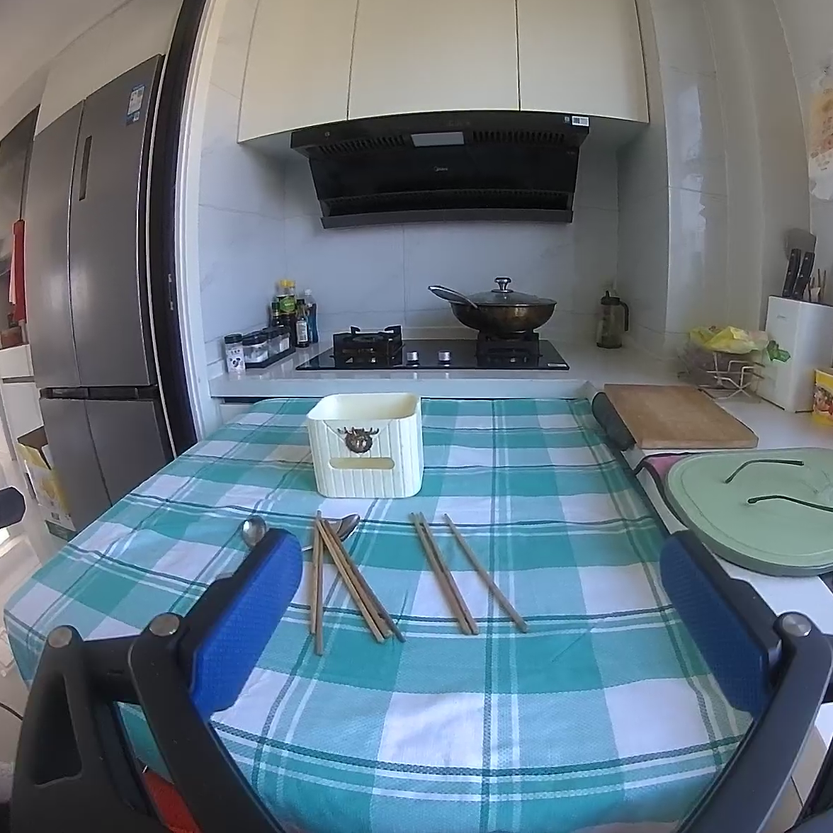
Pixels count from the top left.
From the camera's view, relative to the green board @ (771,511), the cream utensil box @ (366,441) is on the left.
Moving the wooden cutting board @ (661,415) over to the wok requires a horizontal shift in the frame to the left.
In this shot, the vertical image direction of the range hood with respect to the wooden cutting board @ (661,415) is up.
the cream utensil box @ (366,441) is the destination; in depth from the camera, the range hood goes closer
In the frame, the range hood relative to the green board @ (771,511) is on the left.
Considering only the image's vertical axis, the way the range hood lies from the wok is up.
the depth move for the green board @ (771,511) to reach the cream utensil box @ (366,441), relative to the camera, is farther
